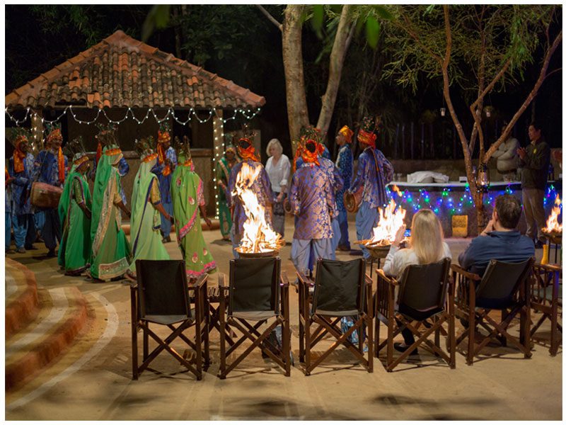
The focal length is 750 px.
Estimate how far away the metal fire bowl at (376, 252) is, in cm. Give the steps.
Edges: (365, 248), (390, 246)
Real size: about 24.8 cm
Size in pixels = sqrt((390 - 365)^2 + (248 - 246)^2) = 25 px
Depth = focal length * real size / size in pixels = 750 * 24.8 / 25 = 744.0 cm
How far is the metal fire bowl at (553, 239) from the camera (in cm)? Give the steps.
Edges: (543, 238), (562, 238)
Real size: about 20.5 cm
Size in pixels = 562 - 543 = 19 px
Depth = focal length * real size / size in pixels = 750 * 20.5 / 19 = 809.2 cm
